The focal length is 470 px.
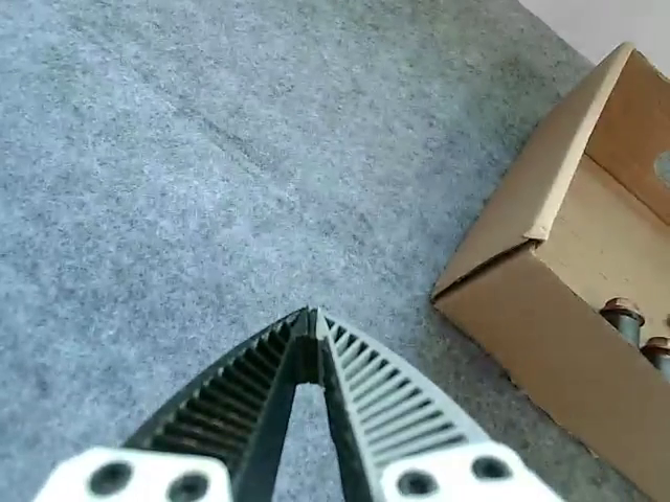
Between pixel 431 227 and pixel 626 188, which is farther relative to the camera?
pixel 626 188

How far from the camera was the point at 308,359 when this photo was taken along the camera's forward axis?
120 millimetres

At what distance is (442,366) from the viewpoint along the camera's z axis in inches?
7.67

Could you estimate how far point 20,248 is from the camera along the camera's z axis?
15.2cm

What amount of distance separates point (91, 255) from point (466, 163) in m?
0.19

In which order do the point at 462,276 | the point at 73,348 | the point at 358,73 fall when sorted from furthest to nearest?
1. the point at 358,73
2. the point at 462,276
3. the point at 73,348

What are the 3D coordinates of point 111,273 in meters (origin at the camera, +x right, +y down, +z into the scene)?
(-0.071, 0.009, 0.158)

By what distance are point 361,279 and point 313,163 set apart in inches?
2.23

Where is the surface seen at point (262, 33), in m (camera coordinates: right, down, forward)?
(-0.031, -0.102, 0.229)

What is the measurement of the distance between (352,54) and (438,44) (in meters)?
0.07

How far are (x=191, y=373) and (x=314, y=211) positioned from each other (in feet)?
0.27

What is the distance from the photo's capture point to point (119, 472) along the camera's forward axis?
7.4 centimetres

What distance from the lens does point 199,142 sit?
19.2 cm

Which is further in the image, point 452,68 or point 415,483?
point 452,68

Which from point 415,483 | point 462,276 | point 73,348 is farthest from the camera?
point 462,276

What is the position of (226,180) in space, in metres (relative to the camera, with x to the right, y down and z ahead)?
(-0.040, -0.026, 0.188)

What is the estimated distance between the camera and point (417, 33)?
0.29 meters

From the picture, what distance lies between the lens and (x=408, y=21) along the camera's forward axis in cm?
28.9

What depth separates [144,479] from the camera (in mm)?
71

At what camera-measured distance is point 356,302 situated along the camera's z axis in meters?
0.19

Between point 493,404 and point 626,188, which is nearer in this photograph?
point 493,404

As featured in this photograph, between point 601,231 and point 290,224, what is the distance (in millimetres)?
198

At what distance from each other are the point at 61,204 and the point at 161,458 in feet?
0.39
